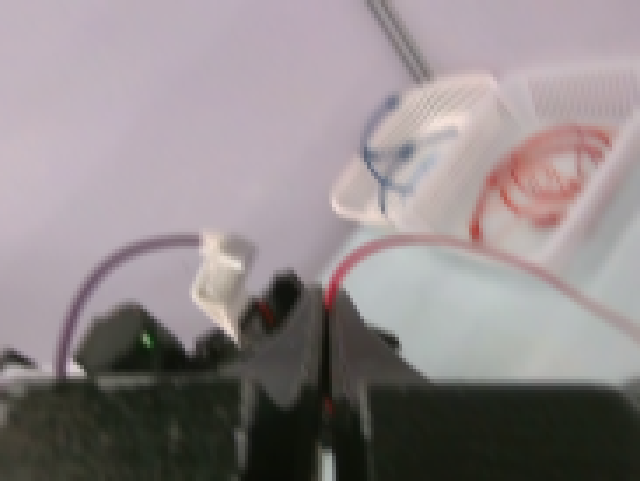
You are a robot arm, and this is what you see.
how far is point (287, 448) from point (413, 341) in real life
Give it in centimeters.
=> 65.6 centimeters
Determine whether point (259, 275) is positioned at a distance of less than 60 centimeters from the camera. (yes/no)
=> no
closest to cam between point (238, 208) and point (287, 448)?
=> point (287, 448)
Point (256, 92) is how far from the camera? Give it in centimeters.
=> 82.0 centimeters
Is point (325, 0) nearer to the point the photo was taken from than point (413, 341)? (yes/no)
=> no
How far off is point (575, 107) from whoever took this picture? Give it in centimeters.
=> 70.7 centimeters
